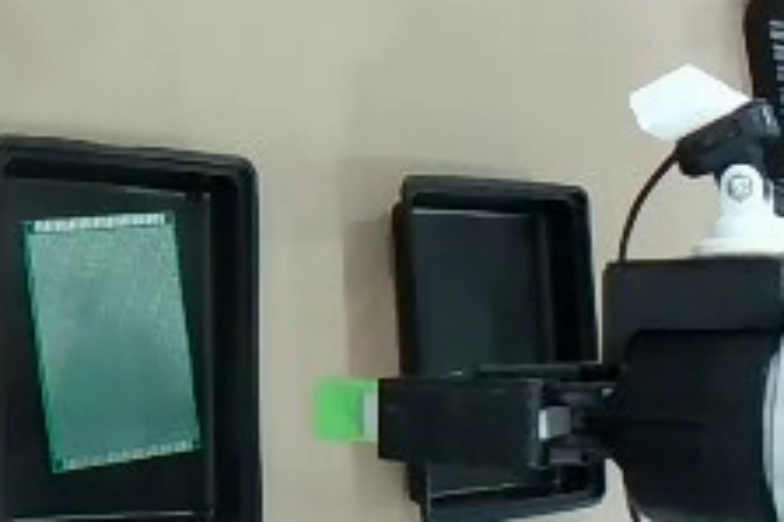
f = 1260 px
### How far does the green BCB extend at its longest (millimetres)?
117 millimetres or so.

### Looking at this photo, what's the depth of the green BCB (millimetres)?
I'd say 606 millimetres.

